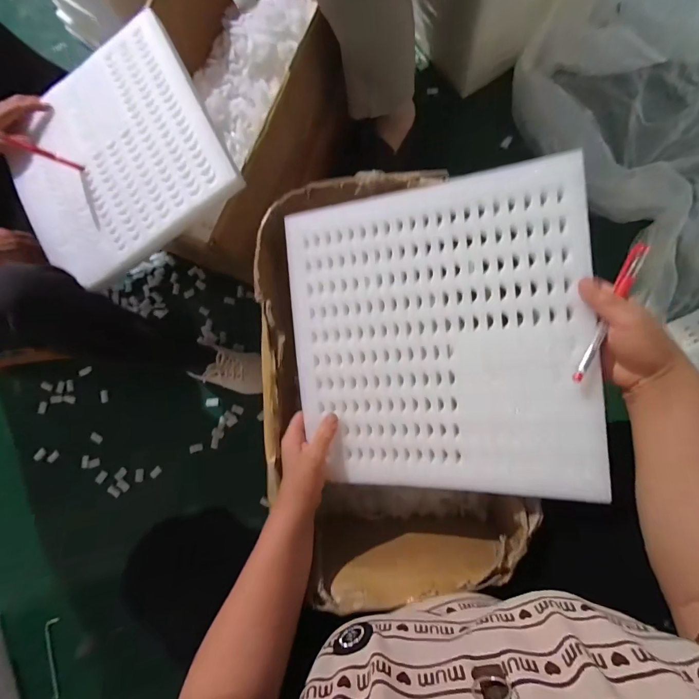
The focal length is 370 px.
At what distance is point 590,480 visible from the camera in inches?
14.22

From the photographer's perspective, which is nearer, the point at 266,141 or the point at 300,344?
the point at 300,344

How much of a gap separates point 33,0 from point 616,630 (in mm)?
1854

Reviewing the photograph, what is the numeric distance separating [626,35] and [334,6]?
0.65 meters

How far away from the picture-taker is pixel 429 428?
1.410 ft

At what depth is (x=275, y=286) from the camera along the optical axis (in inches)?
19.61

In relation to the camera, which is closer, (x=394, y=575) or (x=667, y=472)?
(x=667, y=472)

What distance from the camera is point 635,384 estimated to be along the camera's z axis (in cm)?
35.5

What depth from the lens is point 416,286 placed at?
0.42 metres

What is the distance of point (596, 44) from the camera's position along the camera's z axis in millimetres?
785

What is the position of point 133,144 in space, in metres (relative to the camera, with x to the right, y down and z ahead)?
(-0.333, -0.316, 0.568)

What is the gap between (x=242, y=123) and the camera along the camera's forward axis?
74.7cm

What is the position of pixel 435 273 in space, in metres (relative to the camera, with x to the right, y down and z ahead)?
(0.097, -0.087, 0.417)

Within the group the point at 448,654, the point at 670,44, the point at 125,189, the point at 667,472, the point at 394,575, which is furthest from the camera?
the point at 670,44

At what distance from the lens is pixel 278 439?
1.550 feet

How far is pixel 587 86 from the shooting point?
89.6 centimetres

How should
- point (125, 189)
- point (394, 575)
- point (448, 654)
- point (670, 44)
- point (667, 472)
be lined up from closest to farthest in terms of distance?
1. point (448, 654)
2. point (667, 472)
3. point (394, 575)
4. point (125, 189)
5. point (670, 44)

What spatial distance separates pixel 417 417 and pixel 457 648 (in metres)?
0.22

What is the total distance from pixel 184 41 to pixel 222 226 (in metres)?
0.42

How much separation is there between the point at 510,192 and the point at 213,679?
562 millimetres

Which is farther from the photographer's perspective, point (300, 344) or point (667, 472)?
point (300, 344)

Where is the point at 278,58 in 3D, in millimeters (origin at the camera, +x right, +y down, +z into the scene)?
(-141, -577, 729)

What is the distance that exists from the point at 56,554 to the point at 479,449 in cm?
100.1
